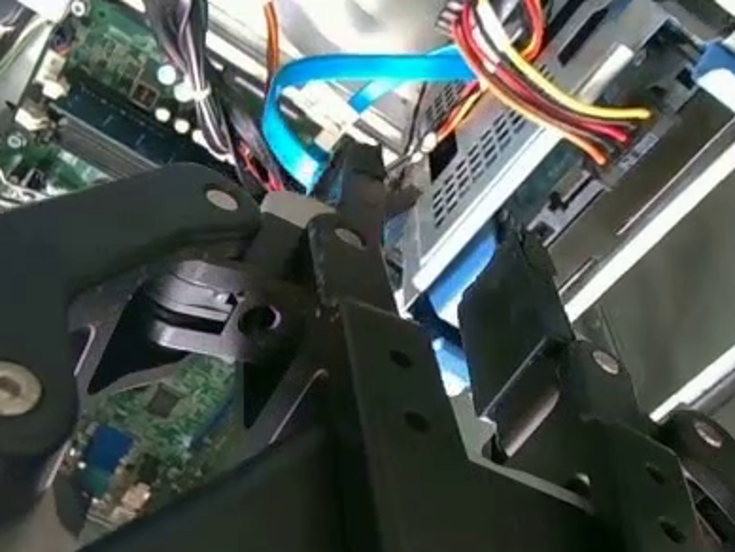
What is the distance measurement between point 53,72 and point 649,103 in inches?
9.92

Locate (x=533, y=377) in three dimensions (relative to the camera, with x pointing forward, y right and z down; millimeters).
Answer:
(118, 26, 16)

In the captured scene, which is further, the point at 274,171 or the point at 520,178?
the point at 274,171

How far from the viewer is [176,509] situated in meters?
0.067

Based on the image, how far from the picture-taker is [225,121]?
10.97 inches

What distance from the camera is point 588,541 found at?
84 millimetres

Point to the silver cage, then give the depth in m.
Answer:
[673, 182], 0.197 m

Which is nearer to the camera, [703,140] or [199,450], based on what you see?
[703,140]

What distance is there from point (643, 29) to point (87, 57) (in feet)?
0.777

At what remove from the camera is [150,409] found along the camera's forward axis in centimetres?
43.3

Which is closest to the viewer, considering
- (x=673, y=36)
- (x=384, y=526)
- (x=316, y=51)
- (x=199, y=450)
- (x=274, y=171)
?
(x=384, y=526)

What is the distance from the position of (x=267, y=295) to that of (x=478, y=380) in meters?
0.044

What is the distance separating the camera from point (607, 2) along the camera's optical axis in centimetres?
21.7

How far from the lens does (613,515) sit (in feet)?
0.273

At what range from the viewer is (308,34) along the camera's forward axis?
33.2cm

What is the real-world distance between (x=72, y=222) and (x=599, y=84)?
143 millimetres

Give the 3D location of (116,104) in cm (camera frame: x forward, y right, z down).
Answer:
(32.8, -10.9, -7.5)

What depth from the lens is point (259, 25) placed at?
0.327m
